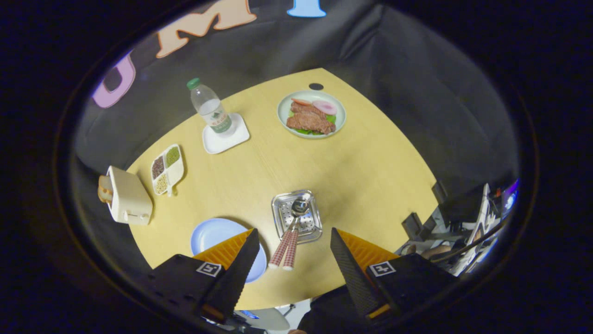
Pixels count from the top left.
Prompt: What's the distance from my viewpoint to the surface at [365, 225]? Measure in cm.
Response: About 32.7 cm

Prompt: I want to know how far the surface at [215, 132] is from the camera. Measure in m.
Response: About 0.366 m

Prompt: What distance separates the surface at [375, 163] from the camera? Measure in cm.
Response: About 38.9 cm

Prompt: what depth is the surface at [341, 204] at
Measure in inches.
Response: About 13.8 in

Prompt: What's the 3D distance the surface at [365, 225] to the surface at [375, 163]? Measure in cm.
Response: About 19.5 cm

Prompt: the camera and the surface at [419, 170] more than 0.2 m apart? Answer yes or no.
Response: Yes

